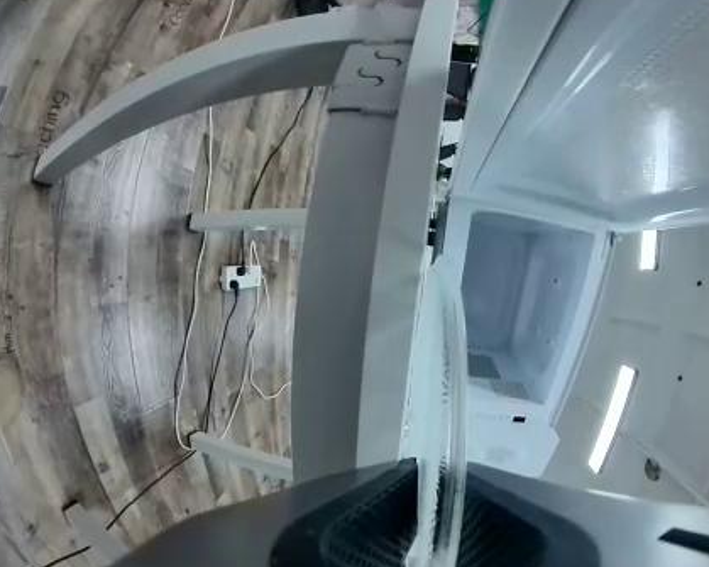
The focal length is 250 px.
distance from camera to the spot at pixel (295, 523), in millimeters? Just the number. 54
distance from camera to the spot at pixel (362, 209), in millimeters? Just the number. 144
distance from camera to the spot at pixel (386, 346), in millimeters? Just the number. 111
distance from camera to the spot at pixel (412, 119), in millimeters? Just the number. 120
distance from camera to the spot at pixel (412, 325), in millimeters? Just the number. 110
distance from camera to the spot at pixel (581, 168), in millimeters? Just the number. 150
